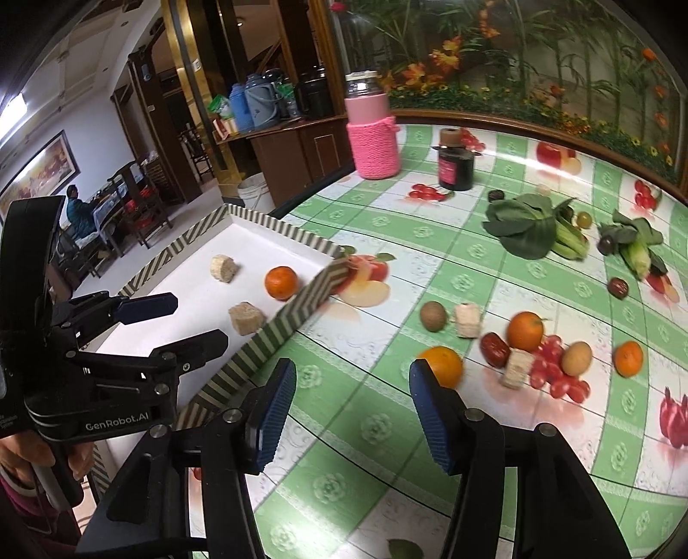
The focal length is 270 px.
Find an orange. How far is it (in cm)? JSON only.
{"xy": [441, 366], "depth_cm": 15.3}
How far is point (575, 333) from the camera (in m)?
0.167
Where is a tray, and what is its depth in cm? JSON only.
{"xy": [301, 314], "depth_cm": 22.3}
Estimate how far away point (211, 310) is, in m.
0.252
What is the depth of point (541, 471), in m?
0.041
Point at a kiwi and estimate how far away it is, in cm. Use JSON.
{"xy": [433, 316], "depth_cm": 19.3}
